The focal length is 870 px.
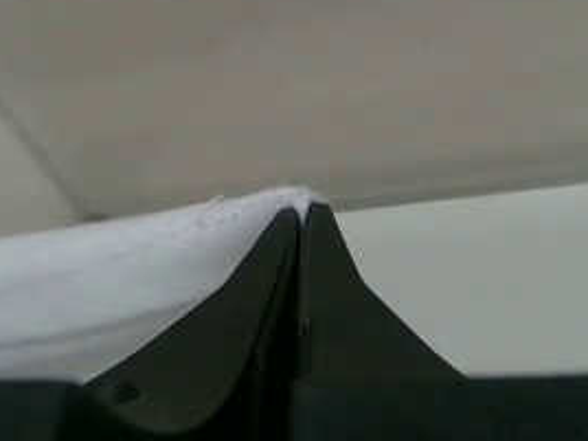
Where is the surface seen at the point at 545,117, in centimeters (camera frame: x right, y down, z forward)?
(24.0, -9.9, 81.0)

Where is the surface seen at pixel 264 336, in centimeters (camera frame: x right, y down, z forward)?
(-0.3, 1.2, 9.5)

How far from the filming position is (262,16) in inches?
32.36

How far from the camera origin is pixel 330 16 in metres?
0.797

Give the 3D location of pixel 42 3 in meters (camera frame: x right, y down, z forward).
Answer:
(-0.266, -0.230, 0.904)

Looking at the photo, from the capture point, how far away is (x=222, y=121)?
0.959 m

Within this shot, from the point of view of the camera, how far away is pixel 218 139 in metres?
0.984

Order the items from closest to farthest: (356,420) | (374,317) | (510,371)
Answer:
(356,420) → (374,317) → (510,371)

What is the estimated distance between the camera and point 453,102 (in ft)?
2.725

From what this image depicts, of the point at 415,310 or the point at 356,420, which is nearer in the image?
the point at 356,420

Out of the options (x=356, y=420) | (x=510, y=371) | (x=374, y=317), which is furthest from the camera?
(x=510, y=371)

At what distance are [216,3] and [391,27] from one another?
6.89 inches

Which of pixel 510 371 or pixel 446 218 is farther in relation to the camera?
pixel 446 218

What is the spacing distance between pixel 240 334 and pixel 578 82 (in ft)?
2.419

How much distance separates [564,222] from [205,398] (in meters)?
0.753

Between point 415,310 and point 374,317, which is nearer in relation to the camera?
point 374,317

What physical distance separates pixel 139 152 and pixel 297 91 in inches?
10.05

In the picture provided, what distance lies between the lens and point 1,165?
1.084m

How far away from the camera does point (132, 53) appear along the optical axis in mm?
918

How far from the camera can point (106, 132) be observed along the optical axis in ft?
3.408

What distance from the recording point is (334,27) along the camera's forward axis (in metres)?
0.805

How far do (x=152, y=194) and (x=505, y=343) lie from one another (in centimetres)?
53.6

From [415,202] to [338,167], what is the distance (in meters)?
0.104
